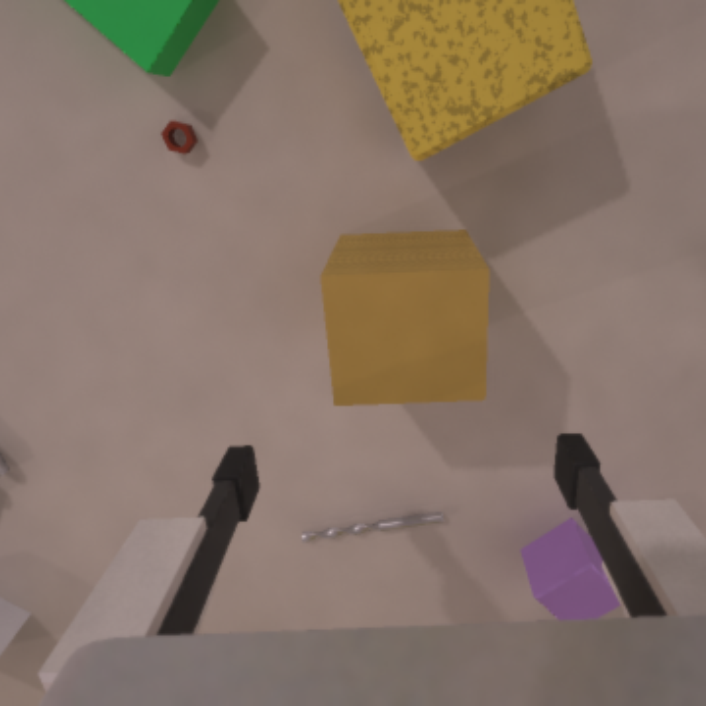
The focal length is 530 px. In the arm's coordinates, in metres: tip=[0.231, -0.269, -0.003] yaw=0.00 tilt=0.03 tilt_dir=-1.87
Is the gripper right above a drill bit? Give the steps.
Drill bit: at (377, 526)
Spot straight below the gripper: (404, 361)
Offset right in the image ≈ -0.015 m
Offset up in the image ≈ -0.087 m
Image right, in the arm's axes = (cos(yaw), sin(yaw)) = (cos(0.00), sin(0.00)) = (1.000, 0.000)
Image up, in the arm's axes = (-sin(yaw), cos(yaw)) = (0.000, 1.000)
Move = offset right * image right + offset up * image up = -0.015 * (1.000, 0.000) + (-0.087) * (0.000, 1.000) = (-0.015, -0.087) m
Target = tip + move = (0.231, -0.269) + (-0.015, -0.087) = (0.216, -0.356) m
Length of the move = sqrt((-0.015)^2 + (-0.087)^2) = 0.088 m
Lined up (within 0.02 m)? 0.088 >= 0.02, so no
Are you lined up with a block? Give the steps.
Block: at (406, 318)
Spot straight below the gripper: (404, 361)
Offset right in the image ≈ 0.002 m
Offset up in the image ≈ 0.040 m
Image right, in the arm's axes = (cos(yaw), sin(yaw)) = (cos(0.00), sin(0.00)) = (1.000, 0.000)
Image up, in the arm's axes = (-sin(yaw), cos(yaw)) = (0.000, 1.000)
Move = offset right * image right + offset up * image up = 0.002 * (1.000, 0.000) + 0.040 * (0.000, 1.000) = (0.002, 0.040) m
Target = tip + move = (0.231, -0.269) + (0.002, 0.040) = (0.233, -0.229) m
Length of the move = sqrt(0.002^2 + 0.040^2) = 0.040 m
Lined up (within 0.02 m)? 0.040 >= 0.02, so no
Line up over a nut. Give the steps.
Nut: at (173, 144)
Spot straight below the gripper: (404, 361)
Offset right in the image ≈ -0.078 m
Offset up in the image ≈ 0.088 m
Image right, in the arm's axes = (cos(yaw), sin(yaw)) = (cos(0.00), sin(0.00)) = (1.000, 0.000)
Image up, in the arm's axes = (-sin(yaw), cos(yaw)) = (0.000, 1.000)
Move = offset right * image right + offset up * image up = -0.078 * (1.000, 0.000) + 0.088 * (0.000, 1.000) = (-0.078, 0.088) m
Target = tip + move = (0.231, -0.269) + (-0.078, 0.088) = (0.153, -0.181) m
Length of the move = sqrt((-0.078)^2 + 0.088^2) = 0.118 m
Lined up already (within 0.02 m)? 0.118 >= 0.02, so no
